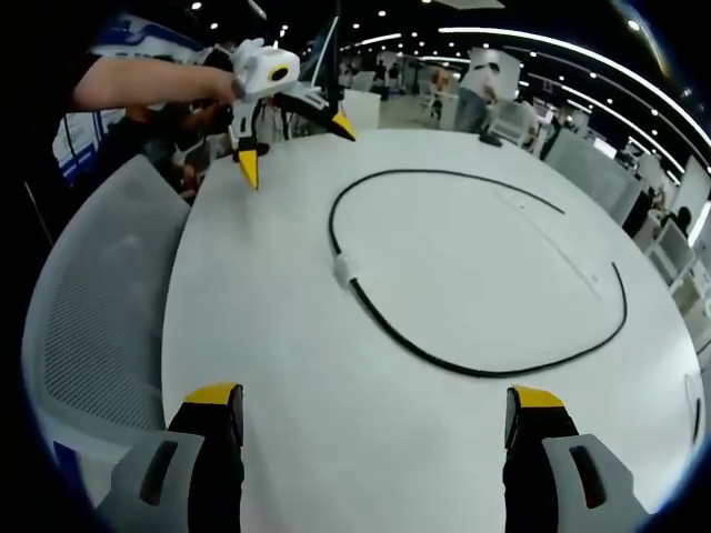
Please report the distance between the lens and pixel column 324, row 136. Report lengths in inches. around 23.6 inches
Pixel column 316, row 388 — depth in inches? around 6.6 inches
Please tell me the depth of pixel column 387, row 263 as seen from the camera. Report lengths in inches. around 10.2 inches
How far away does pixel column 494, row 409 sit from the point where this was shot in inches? around 6.0 inches
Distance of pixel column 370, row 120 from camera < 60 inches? no
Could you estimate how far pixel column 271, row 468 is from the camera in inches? around 4.7 inches
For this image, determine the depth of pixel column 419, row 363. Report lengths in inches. around 7.2 inches
